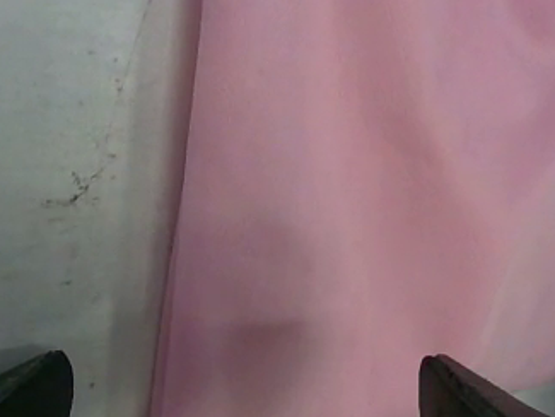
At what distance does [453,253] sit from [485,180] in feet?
0.090

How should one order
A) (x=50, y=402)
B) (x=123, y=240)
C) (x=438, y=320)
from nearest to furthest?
(x=50, y=402), (x=123, y=240), (x=438, y=320)

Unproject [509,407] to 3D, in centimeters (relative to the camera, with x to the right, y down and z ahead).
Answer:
(3.7, 3.2, 10.5)

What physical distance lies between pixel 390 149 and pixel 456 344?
0.266ft

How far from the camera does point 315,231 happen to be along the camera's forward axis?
0.629 ft

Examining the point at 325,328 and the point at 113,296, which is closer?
the point at 113,296

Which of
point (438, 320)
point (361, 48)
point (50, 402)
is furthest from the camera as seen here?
point (438, 320)

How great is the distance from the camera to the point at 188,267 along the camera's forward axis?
0.167 meters

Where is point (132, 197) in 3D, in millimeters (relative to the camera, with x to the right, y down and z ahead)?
(-34, -2, 156)

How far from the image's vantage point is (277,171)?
0.182m

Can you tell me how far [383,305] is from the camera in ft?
0.694

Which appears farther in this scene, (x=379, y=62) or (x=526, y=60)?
(x=526, y=60)

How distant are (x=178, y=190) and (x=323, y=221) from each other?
0.047 metres

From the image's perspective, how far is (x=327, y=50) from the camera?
18.3cm

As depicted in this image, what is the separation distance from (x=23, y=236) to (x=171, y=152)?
41mm

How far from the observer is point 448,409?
0.122 meters

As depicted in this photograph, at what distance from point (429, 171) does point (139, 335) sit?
0.340ft

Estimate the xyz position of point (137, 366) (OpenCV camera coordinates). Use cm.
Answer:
(-3.5, 3.9, 16.3)

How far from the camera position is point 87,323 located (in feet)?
0.500

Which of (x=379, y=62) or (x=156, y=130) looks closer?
(x=156, y=130)

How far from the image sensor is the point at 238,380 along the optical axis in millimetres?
181

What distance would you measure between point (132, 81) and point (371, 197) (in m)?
0.081

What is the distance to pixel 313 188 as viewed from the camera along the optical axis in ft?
0.619
